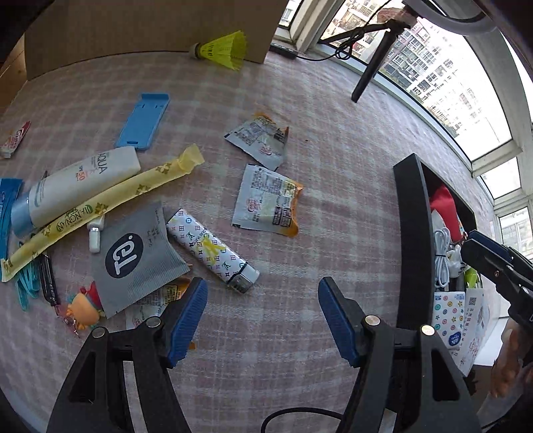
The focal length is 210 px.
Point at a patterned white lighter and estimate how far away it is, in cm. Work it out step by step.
Pixel: (213, 251)
Endpoints: (170, 217), (252, 286)
Size in the image = √((252 − 170)² + (286 − 217)²) = 107 px
True size ≈ 8.0 cm
Depth = focal length × true size / size in the image = 210 × 8.0 / 107 = 15.7 cm
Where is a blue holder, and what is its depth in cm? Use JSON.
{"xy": [143, 120], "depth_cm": 16.2}
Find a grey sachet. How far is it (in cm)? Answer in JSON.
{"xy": [136, 256], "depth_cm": 12.0}
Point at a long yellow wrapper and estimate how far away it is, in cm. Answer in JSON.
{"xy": [100, 210], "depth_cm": 12.2}
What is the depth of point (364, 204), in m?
0.22
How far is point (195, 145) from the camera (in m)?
0.16
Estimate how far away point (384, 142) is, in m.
0.27
